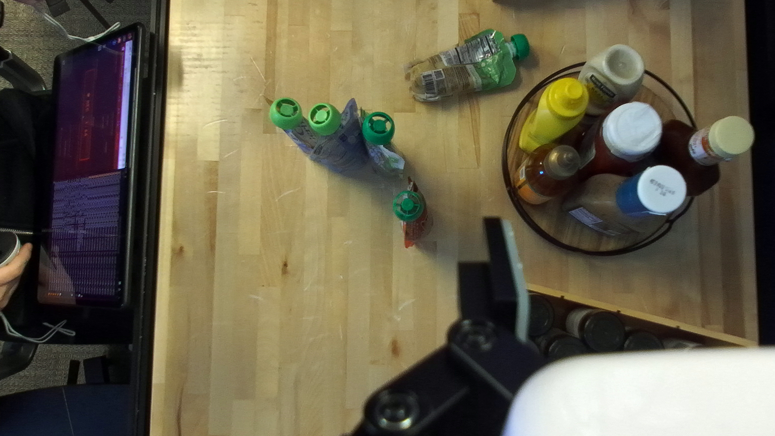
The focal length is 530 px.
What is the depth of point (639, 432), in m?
0.077
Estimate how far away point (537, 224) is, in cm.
66.5
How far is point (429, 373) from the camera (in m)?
0.113
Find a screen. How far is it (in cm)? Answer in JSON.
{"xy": [90, 165], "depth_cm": 71.1}
